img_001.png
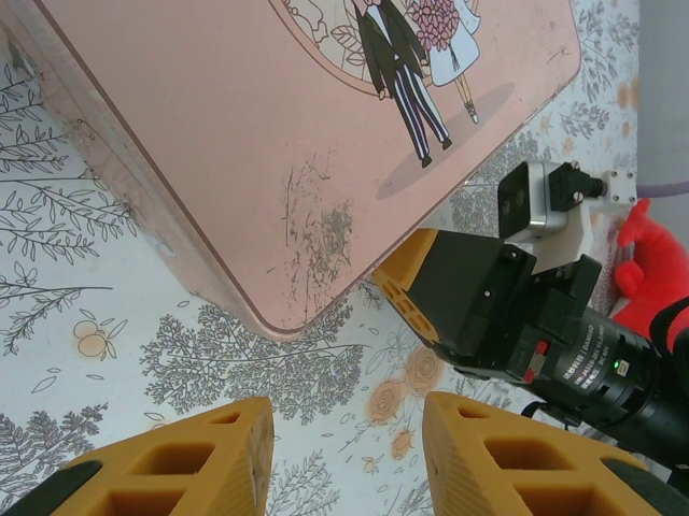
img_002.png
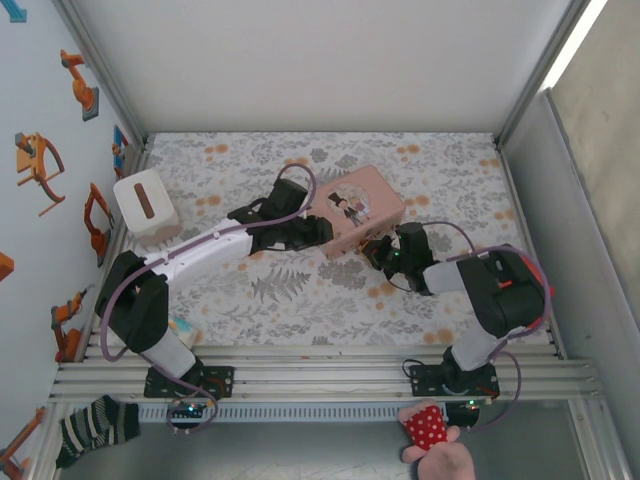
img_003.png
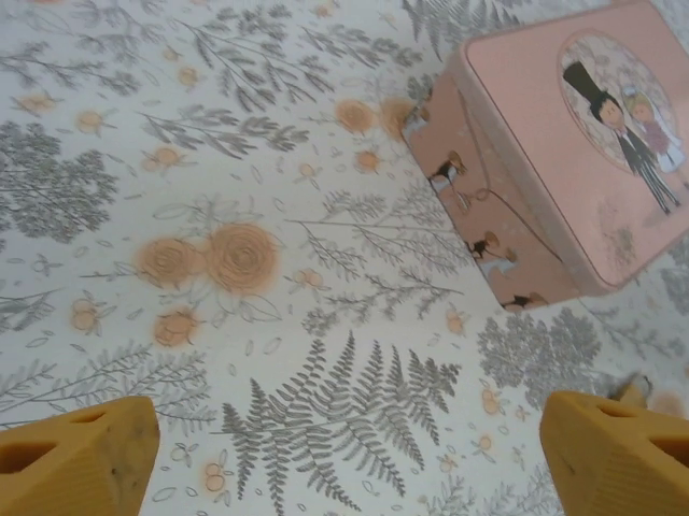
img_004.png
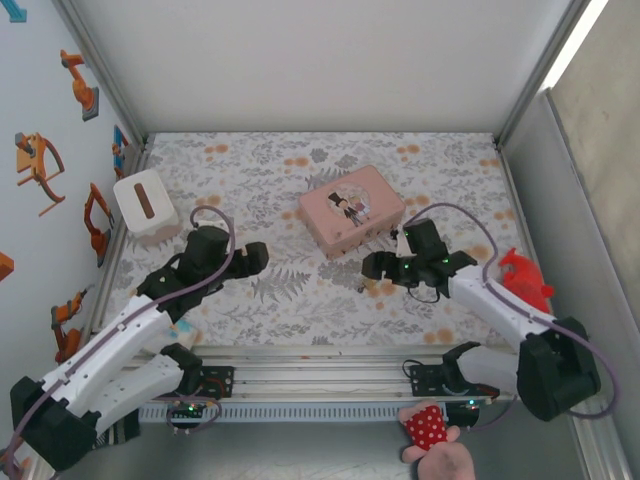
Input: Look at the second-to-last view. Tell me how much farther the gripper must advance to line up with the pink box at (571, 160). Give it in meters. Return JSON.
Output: {"value_m": 0.196}
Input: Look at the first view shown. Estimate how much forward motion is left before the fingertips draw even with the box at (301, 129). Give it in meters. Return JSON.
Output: {"value_m": 0.073}
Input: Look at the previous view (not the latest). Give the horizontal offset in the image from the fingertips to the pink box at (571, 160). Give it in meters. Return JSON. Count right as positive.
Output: {"right_m": 0.140}
